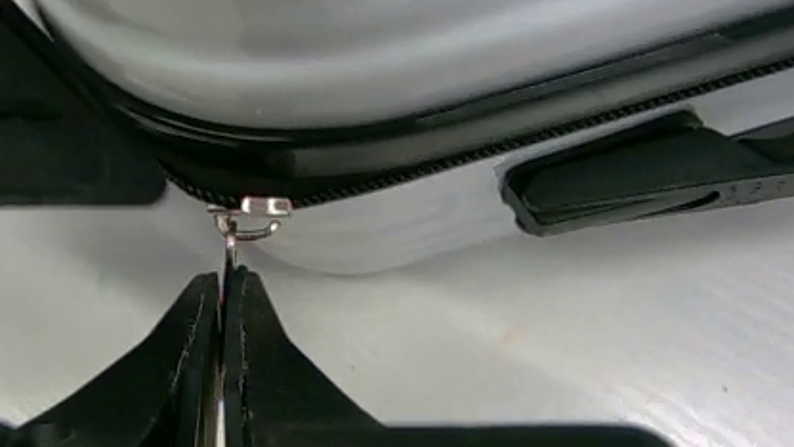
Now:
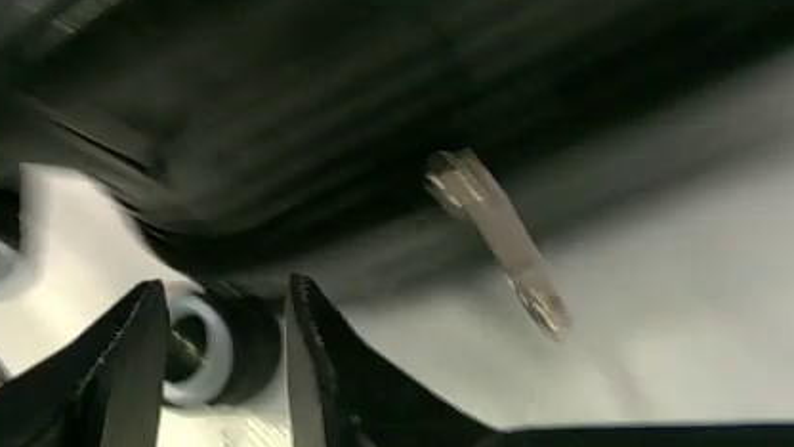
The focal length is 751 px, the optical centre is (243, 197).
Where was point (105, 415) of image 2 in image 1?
on the gripper
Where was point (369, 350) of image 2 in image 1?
on the gripper
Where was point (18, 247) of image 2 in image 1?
moved
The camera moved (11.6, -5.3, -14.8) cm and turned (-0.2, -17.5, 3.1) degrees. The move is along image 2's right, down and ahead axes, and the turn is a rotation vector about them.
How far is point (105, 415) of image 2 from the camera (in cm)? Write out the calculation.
Same point in image 1: it moves with the camera, so can't triangulate
Depth by eye ~ 8.3 cm
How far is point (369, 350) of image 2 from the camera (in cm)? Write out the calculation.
Same point in image 1: it moves with the camera, so can't triangulate
Depth by eye ~ 10.2 cm
